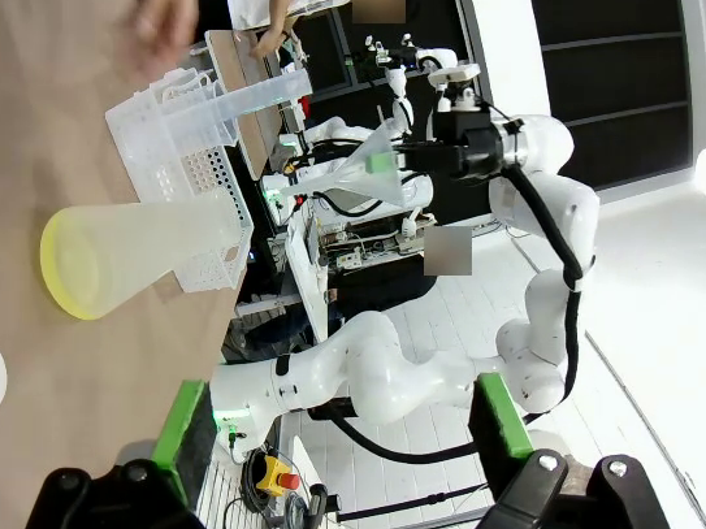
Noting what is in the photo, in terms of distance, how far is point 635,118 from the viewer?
175.96 inches

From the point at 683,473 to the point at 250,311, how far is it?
2631 mm

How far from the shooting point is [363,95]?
429.4 cm

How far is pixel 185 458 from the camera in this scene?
110 millimetres

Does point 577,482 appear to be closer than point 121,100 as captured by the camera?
Yes

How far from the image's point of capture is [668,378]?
2.704 meters

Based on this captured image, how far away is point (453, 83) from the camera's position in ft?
1.854

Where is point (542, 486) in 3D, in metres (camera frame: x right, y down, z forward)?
(0.044, 0.051, 0.094)

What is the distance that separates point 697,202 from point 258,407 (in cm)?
537.6

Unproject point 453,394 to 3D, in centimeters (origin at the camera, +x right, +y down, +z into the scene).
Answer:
(19.5, 25.2, 87.7)

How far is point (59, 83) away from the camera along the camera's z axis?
40.0 cm

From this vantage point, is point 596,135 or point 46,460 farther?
point 596,135

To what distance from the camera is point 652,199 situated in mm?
4587

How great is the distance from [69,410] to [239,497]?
2.207ft

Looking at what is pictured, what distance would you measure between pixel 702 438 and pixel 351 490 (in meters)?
2.313

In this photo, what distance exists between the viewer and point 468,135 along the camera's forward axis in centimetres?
56.3

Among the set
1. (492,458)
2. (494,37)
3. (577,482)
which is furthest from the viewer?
(494,37)

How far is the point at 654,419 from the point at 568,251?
2720 millimetres

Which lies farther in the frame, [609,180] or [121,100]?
[609,180]

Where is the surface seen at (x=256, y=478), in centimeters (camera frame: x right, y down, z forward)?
(-21.0, 47.6, 95.4)

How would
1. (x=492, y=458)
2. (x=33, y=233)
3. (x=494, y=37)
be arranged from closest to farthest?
(x=492, y=458) < (x=33, y=233) < (x=494, y=37)

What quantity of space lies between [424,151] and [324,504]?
97.2 cm

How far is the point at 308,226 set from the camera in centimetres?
243.4
